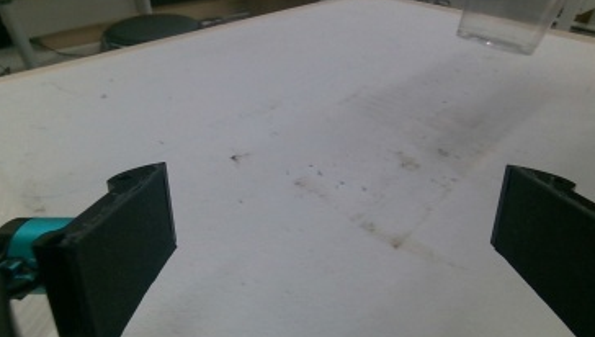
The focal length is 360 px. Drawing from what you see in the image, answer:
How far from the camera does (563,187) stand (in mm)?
80

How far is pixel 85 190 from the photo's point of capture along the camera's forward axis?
0.21 meters

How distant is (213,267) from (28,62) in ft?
5.72

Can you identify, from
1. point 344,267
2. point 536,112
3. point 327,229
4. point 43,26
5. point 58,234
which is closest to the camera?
point 58,234

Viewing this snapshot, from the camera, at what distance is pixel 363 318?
150 mm

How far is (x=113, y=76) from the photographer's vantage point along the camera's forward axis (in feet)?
1.13

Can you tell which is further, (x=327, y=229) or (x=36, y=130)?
(x=36, y=130)

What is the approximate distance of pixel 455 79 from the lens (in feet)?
1.19

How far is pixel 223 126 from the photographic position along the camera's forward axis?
10.74 inches

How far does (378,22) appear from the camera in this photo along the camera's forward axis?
525 millimetres

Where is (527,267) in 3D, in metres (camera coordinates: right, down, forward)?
(0.055, 0.024, 0.084)

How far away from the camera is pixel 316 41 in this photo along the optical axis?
444 mm

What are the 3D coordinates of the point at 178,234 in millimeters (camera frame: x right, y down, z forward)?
(-62, 35, 185)

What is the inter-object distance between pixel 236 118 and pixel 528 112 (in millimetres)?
254

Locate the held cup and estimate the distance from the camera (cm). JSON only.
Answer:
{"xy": [509, 17], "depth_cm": 22.0}

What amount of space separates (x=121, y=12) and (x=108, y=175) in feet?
6.03

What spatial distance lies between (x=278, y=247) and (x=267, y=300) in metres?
0.03

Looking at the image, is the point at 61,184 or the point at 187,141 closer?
the point at 61,184
